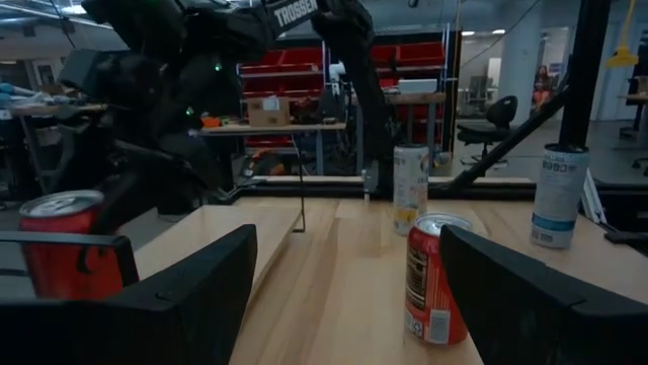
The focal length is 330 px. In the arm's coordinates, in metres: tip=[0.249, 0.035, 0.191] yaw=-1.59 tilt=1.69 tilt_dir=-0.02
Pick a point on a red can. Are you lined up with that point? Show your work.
Red can: at (73, 269)
Spot straight below the gripper: below the picture
Error right in the picture ≈ -0.216 m
Error up in the picture ≈ 0.133 m
Picture right, in the arm's axes = (cos(yaw), sin(yaw)) = (cos(-1.59), sin(-1.59)) = (-0.019, -1.000)
Picture up, in the arm's axes = (-sin(yaw), cos(yaw)) = (1.000, -0.019)
Move = error right × picture right + error up × picture up = -0.216 × (-0.019, -1.000) + 0.133 × (1.000, -0.019) = (0.137, 0.213) m
Goal = tip + move = (0.249, 0.035) + (0.137, 0.213) = (0.386, 0.248) m
Length of the move = √(0.137² + 0.213²) = 0.253 m
Lined up (within 0.02 m)? 0.253 ≥ 0.02, so no
